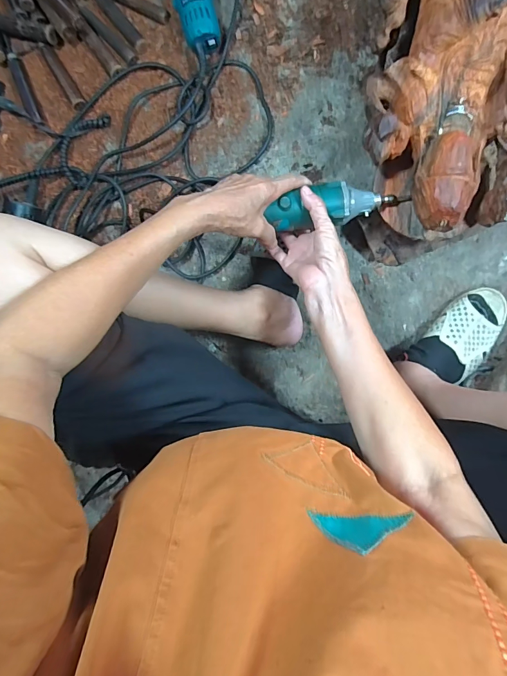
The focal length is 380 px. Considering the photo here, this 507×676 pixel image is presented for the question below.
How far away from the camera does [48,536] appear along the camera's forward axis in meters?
0.204

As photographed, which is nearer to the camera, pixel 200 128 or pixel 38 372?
pixel 38 372

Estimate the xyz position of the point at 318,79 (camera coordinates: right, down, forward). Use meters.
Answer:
(0.099, -0.395, 0.560)

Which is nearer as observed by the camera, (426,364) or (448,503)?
(448,503)

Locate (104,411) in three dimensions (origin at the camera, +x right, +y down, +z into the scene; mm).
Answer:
(-148, 72, 390)

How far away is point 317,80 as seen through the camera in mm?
560

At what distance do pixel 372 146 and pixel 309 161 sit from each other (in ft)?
0.528

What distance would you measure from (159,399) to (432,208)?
14.45 inches

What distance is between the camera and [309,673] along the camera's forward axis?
17.3cm

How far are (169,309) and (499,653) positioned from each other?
0.391 metres

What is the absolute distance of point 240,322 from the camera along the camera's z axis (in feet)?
1.723

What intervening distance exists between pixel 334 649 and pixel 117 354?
0.293 m

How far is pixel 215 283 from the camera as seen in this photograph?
0.634m

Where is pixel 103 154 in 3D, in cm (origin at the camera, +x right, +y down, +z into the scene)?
(-25.0, -30.8, 62.7)

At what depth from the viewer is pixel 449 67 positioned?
0.401 metres

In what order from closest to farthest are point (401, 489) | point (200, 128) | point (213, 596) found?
1. point (213, 596)
2. point (401, 489)
3. point (200, 128)

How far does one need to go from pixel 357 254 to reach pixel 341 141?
175mm

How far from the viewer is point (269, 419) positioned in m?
0.447

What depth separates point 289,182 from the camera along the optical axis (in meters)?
0.443

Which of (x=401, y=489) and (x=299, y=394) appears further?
(x=299, y=394)

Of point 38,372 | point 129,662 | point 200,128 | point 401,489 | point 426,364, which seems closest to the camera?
point 129,662

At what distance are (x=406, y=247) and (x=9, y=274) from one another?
50.3 centimetres

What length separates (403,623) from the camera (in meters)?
0.187
